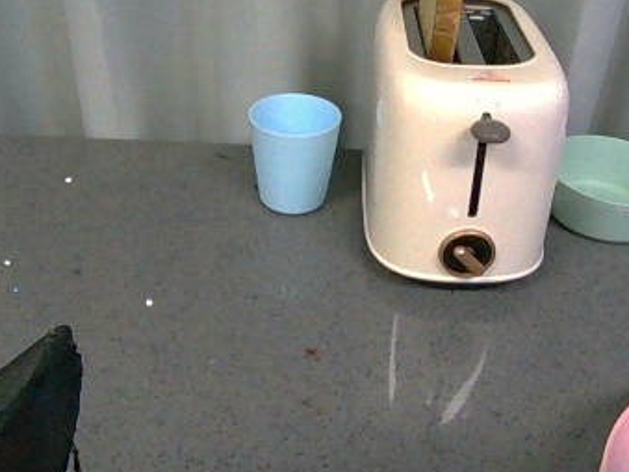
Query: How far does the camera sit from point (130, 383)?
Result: About 47.7 cm from the camera.
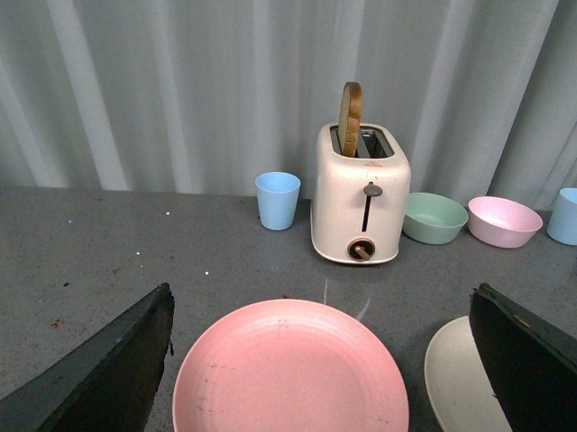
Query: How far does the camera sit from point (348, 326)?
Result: About 43.6 cm from the camera.
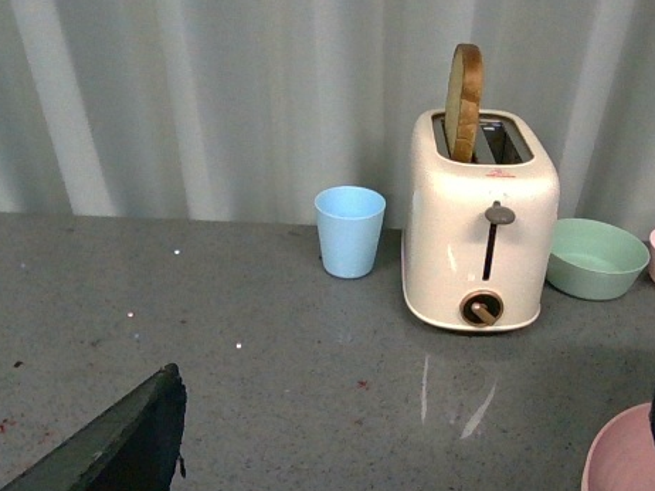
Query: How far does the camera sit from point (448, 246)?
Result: About 50.2 cm from the camera.
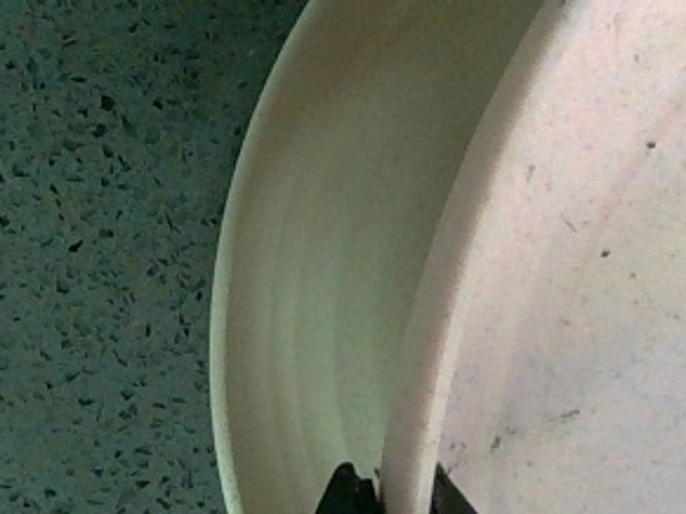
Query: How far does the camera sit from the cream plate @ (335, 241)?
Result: About 17.2 cm from the camera.
